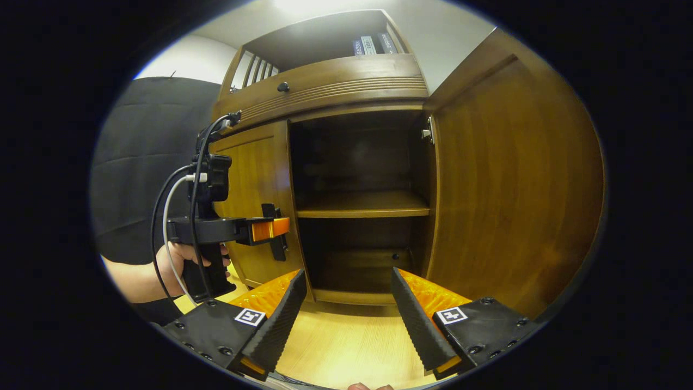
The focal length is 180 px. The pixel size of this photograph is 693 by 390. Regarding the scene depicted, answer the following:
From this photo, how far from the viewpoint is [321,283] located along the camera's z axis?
0.46 metres

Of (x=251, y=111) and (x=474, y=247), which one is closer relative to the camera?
(x=474, y=247)

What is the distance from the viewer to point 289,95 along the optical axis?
29.0cm

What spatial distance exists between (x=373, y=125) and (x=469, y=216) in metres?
0.40

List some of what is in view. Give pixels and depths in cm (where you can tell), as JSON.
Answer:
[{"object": "light wooden table", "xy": [347, 347]}, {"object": "dark knob", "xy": [282, 86], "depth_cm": 27.3}]

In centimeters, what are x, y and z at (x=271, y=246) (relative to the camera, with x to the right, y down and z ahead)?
(-15.8, 12.2, 33.0)

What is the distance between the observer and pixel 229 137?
0.34 meters

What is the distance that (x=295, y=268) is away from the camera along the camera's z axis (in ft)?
1.23

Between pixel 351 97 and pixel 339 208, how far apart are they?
0.24 m

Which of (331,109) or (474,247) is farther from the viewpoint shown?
(331,109)

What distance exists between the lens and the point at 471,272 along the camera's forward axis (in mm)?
137

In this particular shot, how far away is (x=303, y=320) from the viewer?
39.4 centimetres

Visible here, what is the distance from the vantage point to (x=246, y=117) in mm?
316

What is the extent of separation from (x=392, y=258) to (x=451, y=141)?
511mm

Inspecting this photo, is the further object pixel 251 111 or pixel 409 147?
pixel 409 147

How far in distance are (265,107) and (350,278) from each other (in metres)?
0.57

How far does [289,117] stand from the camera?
1.014ft

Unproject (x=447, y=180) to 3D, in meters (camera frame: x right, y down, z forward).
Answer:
(0.148, -0.025, 0.226)
